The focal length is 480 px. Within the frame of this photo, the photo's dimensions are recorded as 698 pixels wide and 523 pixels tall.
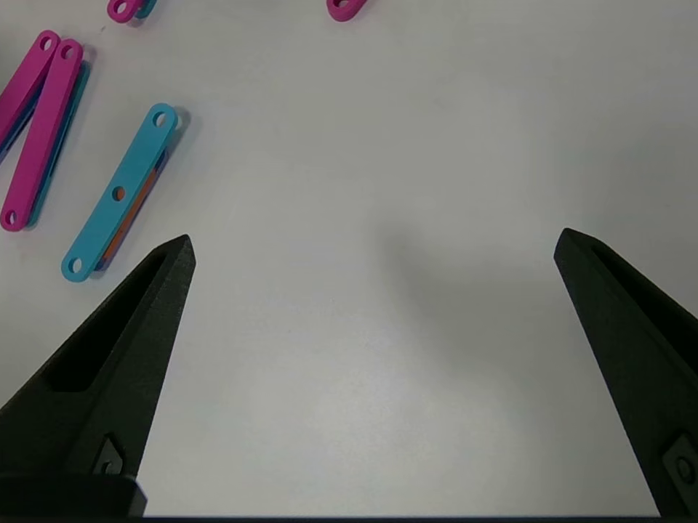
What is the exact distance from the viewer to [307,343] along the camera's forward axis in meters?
0.245

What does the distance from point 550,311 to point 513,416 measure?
0.166 feet

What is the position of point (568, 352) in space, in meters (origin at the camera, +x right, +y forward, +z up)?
(0.099, 0.214, -0.041)

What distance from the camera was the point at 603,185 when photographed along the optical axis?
221mm

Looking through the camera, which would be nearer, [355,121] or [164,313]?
[164,313]

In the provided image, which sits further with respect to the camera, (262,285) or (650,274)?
(262,285)

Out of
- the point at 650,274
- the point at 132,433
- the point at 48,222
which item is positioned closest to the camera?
the point at 132,433

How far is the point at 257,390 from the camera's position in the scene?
248mm

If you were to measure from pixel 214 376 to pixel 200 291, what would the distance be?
0.158ft

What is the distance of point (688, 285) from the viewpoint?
0.206 m

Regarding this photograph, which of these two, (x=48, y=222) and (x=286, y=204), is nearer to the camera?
(x=286, y=204)

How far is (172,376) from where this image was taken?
0.861 ft

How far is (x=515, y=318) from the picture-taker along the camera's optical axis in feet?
0.727

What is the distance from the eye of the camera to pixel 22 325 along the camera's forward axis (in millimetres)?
295

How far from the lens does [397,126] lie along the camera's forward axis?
0.250 m

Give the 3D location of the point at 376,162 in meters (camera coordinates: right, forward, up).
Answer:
(0.014, 0.250, 0.052)

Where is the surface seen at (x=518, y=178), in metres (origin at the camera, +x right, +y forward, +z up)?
(0.082, 0.231, 0.040)

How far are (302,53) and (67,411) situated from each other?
243mm

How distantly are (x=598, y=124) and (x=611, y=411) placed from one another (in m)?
0.131

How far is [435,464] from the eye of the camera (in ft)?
0.724

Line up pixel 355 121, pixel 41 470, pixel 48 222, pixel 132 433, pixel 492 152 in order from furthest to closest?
1. pixel 48 222
2. pixel 355 121
3. pixel 492 152
4. pixel 132 433
5. pixel 41 470

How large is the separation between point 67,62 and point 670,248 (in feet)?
1.162

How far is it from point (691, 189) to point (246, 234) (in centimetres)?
21.5
